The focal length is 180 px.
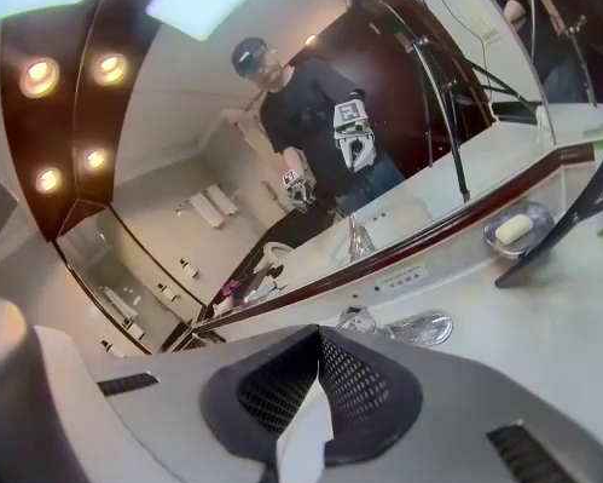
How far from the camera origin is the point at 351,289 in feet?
1.204

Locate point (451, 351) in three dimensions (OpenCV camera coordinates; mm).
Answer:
(221, 172, 196)

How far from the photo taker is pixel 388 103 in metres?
0.965

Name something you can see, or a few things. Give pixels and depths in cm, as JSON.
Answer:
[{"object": "faucet", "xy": [398, 329], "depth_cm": 29.4}]

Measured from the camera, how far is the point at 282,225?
2.002 m

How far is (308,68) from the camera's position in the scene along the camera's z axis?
24.24 inches

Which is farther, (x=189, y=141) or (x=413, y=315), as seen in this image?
(x=189, y=141)

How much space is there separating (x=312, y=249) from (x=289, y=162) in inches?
18.38

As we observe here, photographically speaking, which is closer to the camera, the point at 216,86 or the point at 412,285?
the point at 412,285

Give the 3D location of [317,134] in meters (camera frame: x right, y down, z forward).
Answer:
(0.067, -0.510, 0.783)

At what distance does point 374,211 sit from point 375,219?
0.078 meters

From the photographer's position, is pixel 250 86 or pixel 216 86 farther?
pixel 250 86

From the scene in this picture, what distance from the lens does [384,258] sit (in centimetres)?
29.6

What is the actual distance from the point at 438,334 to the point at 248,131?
2.036m

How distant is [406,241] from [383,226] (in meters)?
0.352

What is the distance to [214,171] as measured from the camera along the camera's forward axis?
71.08 inches

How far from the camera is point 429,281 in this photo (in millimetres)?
297

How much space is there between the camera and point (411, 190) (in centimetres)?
62.5
